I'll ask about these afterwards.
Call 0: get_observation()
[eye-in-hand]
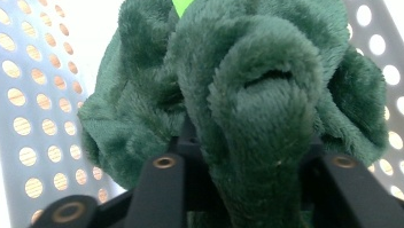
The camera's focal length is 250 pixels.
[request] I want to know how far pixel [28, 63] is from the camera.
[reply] Estimated at 0.130 metres.
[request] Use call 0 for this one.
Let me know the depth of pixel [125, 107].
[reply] It's 0.121 metres away.
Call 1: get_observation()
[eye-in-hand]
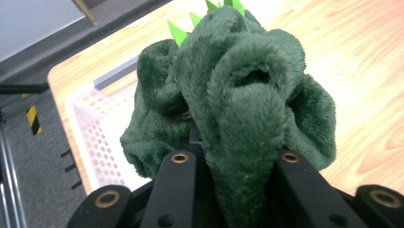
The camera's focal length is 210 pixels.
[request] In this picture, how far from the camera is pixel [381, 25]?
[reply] 0.362 metres, roughly.
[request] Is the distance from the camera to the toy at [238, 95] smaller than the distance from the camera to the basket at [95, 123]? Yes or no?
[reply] Yes.
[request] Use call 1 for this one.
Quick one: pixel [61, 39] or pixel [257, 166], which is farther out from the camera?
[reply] Pixel [61, 39] is more distant.
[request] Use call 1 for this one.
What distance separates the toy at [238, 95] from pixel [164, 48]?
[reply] roughly 0.078 metres
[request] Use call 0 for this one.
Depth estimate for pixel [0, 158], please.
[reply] Maybe 0.102 metres.
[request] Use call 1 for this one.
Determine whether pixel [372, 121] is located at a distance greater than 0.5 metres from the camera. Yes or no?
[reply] No.
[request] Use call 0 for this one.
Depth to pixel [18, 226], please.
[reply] 0.101 metres.
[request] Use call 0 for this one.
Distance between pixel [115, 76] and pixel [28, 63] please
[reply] Around 0.053 metres, point to point.
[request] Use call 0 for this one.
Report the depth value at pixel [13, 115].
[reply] About 0.113 metres from the camera.
